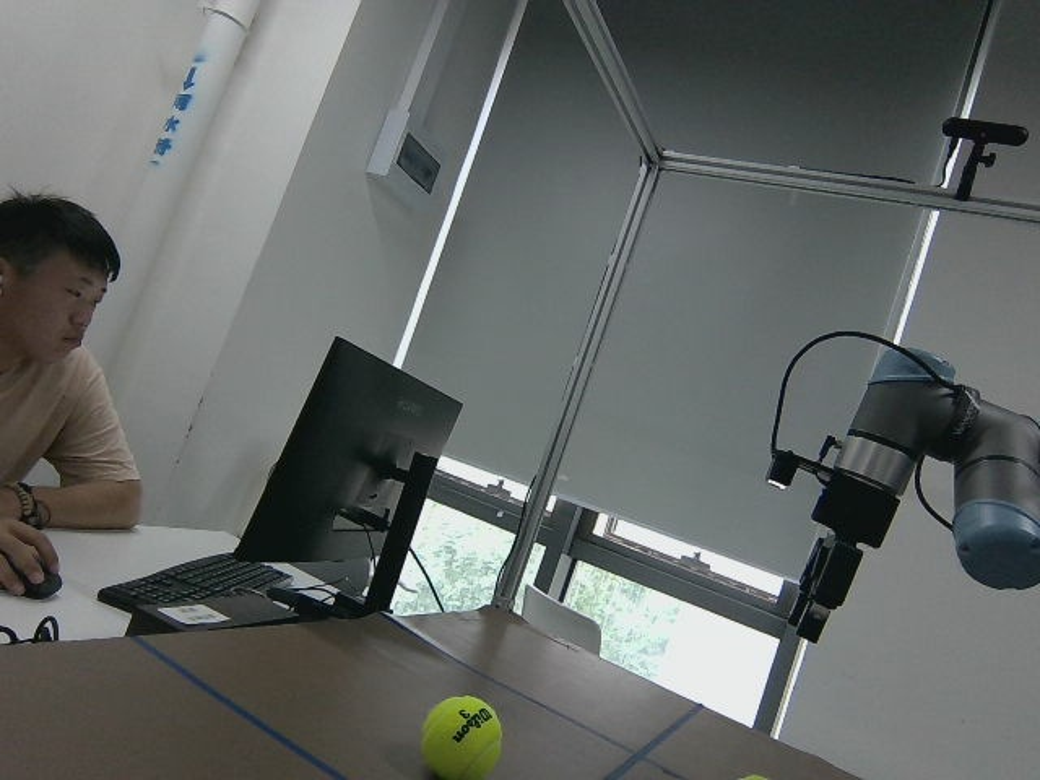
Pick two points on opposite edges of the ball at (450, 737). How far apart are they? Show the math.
Physical size ≈ 6.7 cm
Opposite edges: (421, 737), (501, 737)
Apparent size = 501 - 421 = 80 px
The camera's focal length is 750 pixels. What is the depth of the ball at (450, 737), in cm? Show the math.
Distance = focal length × physical size / apparent size = 750 × 6.7 / 80 = 62.8 cm
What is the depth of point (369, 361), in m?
1.06
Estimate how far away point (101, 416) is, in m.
1.42
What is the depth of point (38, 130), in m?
2.04
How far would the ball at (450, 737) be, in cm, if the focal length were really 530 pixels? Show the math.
Distance = focal length × physical size / apparent size = 530 × 6.7 / 80 = 44.4 cm
